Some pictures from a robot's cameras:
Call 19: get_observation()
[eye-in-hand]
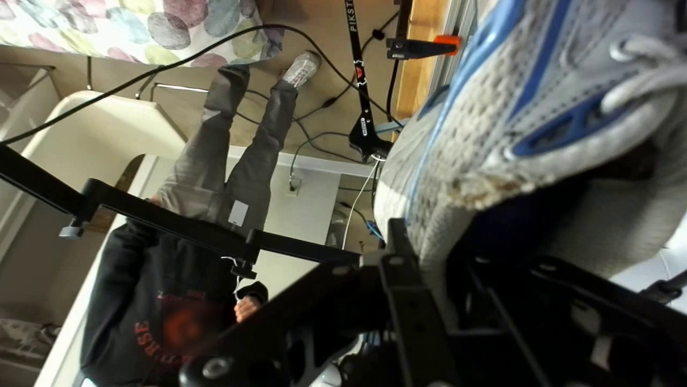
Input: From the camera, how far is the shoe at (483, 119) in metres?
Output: 0.10 m
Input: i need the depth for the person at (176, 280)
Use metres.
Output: 1.28 m
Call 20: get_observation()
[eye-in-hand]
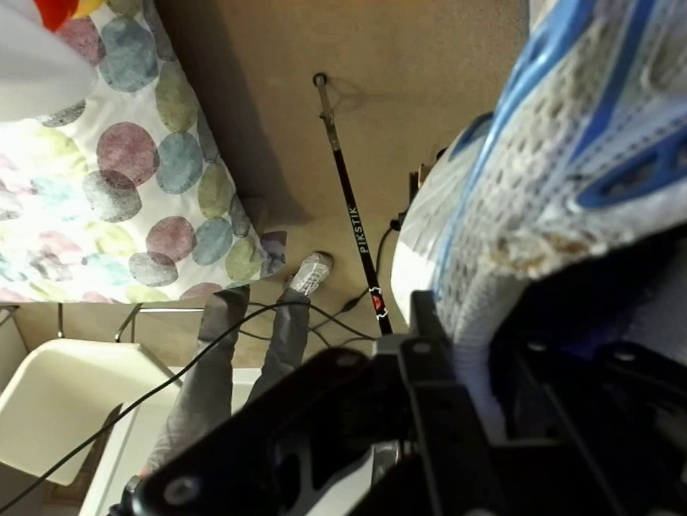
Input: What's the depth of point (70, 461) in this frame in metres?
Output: 1.98 m
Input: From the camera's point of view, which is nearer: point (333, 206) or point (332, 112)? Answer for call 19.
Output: point (332, 112)
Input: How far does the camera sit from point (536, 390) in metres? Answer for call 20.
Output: 0.11 m
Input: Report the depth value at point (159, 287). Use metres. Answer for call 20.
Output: 1.44 m
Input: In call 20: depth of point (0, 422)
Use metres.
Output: 1.70 m
